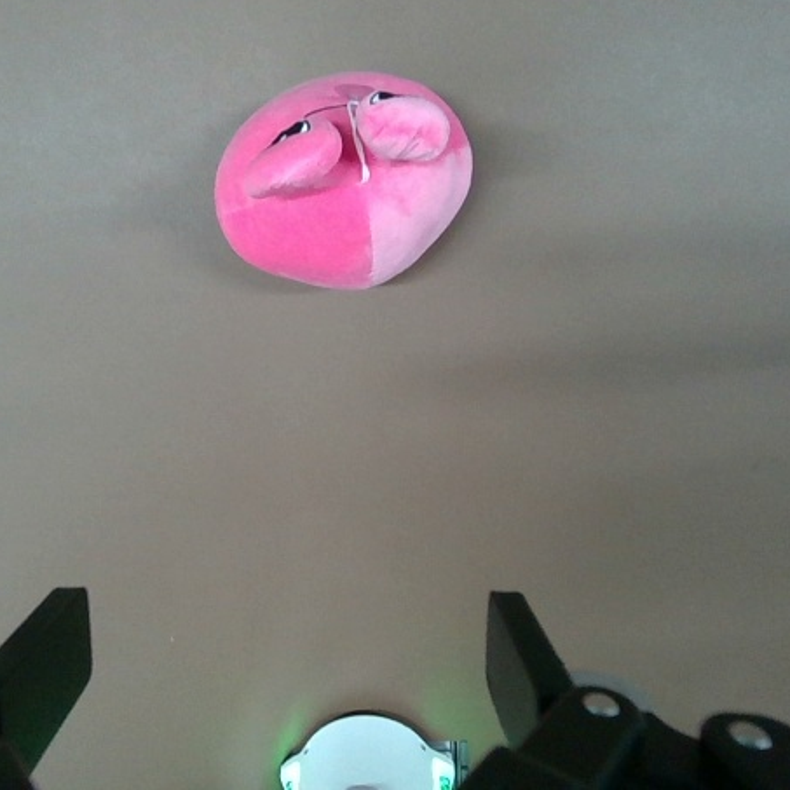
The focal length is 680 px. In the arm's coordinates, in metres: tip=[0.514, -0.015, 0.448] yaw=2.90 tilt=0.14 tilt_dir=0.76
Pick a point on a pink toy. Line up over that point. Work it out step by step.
Pink toy: at (340, 180)
Going straight down, the gripper lands at: (359, 345)
Gap right in the picture ≈ -0.004 m
Gap up in the picture ≈ 0.130 m
Picture right, in the arm's axes = (cos(yaw), sin(yaw)) = (cos(2.90), sin(2.90)) = (-0.971, 0.239)
Picture up, in the arm's axes = (-sin(yaw), cos(yaw)) = (-0.239, -0.971)
Move = gap right × picture right + gap up × picture up = -0.004 × (-0.971, 0.239) + 0.130 × (-0.239, -0.971) = (-0.027, -0.127) m
Target = tip + move = (0.514, -0.015) + (-0.027, -0.127) = (0.487, -0.142) m
Distance to move = √((-0.027)² + (-0.127)²) = 0.130 m
Lined up already (within 0.02 m)? 0.130 ≥ 0.02, so no
